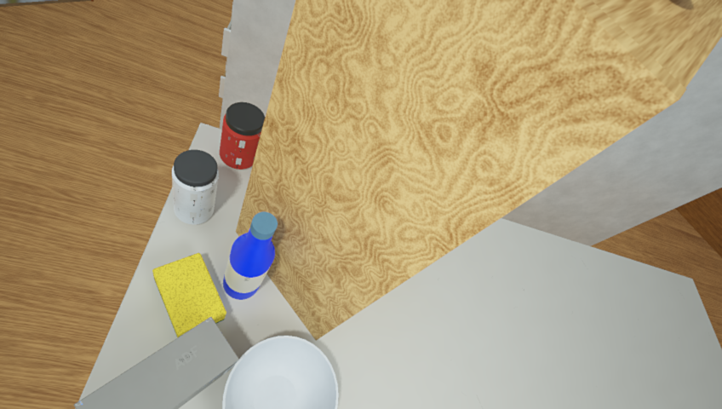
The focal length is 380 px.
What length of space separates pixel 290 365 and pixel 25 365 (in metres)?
1.050

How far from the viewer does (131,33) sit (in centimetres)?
183.5

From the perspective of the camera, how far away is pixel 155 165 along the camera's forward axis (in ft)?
5.119

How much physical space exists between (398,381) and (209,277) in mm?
368

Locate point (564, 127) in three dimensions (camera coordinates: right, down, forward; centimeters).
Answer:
(11.3, -4.3, 20.8)

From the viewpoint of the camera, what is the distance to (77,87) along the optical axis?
1596 millimetres

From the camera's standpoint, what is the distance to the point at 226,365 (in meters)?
0.485

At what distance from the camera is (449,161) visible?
0.273m

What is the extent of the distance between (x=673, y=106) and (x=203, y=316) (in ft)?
3.741

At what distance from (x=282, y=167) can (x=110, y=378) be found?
377 millimetres

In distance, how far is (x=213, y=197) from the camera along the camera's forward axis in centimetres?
60.7

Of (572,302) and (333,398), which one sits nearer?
(333,398)

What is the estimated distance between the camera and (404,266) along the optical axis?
0.368 meters

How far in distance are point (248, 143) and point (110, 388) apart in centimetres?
40.6

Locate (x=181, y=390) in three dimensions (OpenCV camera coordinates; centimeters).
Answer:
(-21.7, 22.5, 45.5)

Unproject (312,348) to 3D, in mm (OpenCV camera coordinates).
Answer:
(-73, 220, 572)

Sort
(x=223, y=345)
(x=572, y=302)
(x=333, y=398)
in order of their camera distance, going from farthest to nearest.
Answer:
(x=572, y=302), (x=333, y=398), (x=223, y=345)

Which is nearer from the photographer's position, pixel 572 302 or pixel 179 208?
pixel 179 208

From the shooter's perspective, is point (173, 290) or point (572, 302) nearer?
point (173, 290)

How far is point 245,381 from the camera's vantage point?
555mm

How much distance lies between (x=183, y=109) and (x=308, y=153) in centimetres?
159.5

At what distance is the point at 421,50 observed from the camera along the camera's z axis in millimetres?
249

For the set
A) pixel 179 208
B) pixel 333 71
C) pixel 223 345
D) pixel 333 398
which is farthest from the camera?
pixel 179 208
